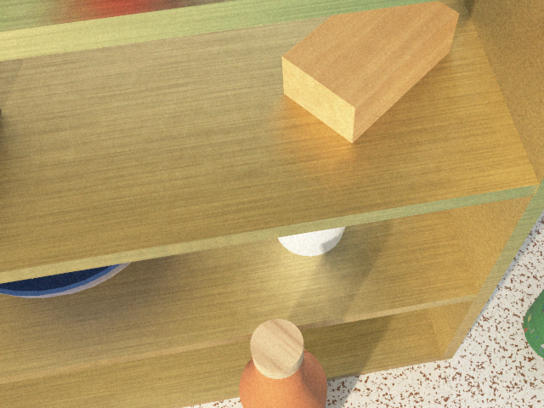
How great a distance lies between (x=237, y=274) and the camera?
0.478 meters

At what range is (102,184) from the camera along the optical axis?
0.346 m

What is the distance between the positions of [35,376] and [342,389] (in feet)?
0.860

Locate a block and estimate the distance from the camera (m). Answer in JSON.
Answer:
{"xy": [366, 62], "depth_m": 0.339}

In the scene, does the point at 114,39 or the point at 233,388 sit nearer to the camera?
the point at 114,39

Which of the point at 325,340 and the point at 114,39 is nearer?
the point at 114,39

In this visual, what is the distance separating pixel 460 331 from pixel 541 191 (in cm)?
21.9

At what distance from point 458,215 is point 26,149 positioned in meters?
0.288

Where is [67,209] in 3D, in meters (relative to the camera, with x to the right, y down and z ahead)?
(-0.101, 0.003, 0.340)

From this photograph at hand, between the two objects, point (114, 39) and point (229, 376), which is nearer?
point (114, 39)

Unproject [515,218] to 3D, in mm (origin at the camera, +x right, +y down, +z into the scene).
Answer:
(137, 8, 371)

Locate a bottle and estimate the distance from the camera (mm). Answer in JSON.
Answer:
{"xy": [281, 370], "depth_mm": 369}

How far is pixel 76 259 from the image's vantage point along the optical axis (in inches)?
12.82

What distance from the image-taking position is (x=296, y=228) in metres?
0.333

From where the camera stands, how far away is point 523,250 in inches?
25.47

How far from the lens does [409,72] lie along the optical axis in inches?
13.79

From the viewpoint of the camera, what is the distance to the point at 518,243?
15.49 inches

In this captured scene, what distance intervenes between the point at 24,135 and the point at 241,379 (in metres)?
0.212

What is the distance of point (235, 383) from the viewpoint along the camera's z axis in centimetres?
58.8
